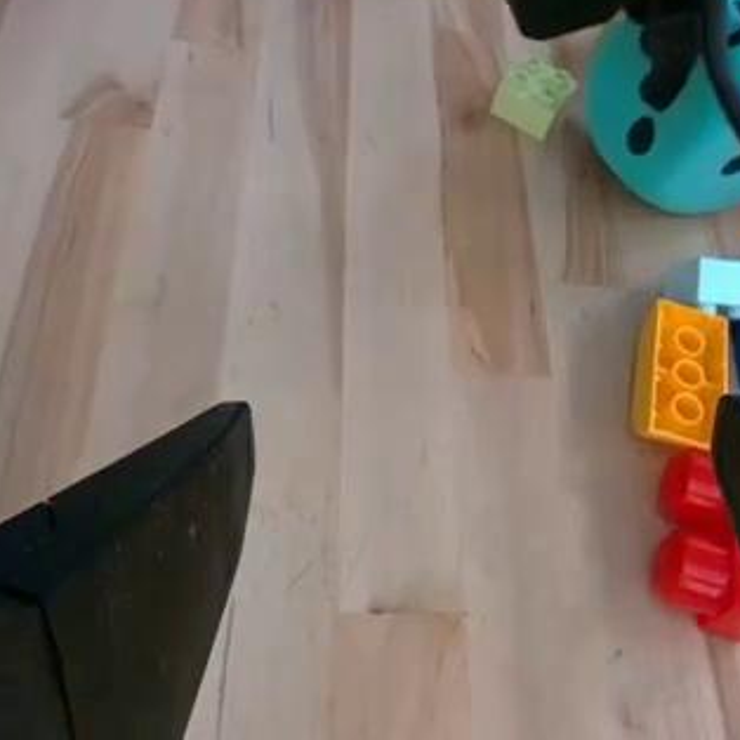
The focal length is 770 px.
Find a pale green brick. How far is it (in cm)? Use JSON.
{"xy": [533, 97], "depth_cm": 39.1}
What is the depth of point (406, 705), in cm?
24.2
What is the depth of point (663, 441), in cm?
29.9
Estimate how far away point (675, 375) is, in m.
0.308
